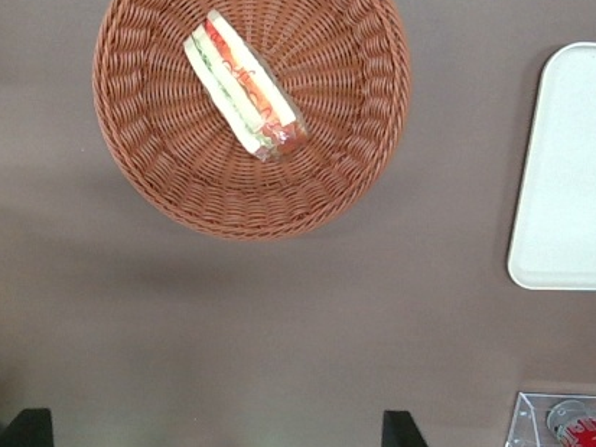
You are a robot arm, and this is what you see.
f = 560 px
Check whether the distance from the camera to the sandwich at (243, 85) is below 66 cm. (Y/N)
Y.
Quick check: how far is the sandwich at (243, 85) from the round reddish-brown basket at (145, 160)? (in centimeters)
13.8 cm.
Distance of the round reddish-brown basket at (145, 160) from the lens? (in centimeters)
54.8 cm.
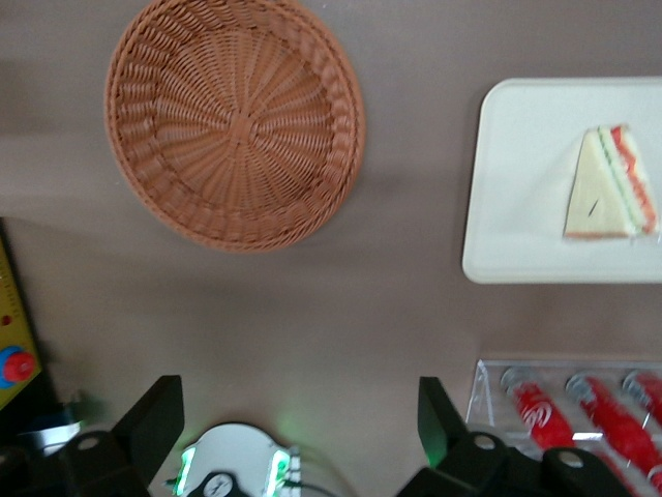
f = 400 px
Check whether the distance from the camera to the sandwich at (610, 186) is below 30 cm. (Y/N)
N.
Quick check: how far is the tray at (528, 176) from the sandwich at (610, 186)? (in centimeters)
9.2 cm.
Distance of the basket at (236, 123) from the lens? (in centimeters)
48.7 cm.
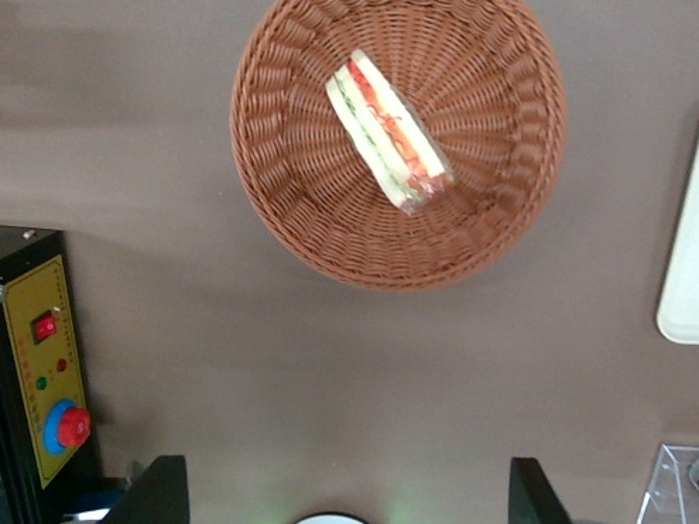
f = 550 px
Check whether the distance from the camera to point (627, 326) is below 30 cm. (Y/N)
N.
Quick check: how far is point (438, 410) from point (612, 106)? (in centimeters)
37.7 cm.
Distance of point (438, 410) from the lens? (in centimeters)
63.7 cm.
